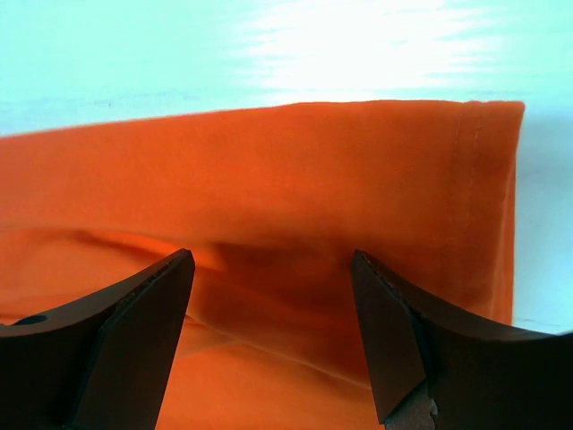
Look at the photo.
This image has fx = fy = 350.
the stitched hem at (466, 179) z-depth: 0.129 metres
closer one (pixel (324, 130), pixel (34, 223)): Pixel (324, 130)
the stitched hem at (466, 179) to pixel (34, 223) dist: 0.214 metres
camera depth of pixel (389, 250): 0.144 metres
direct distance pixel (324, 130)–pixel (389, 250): 0.055 metres
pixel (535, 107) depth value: 0.120 metres
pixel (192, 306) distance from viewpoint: 0.177 metres
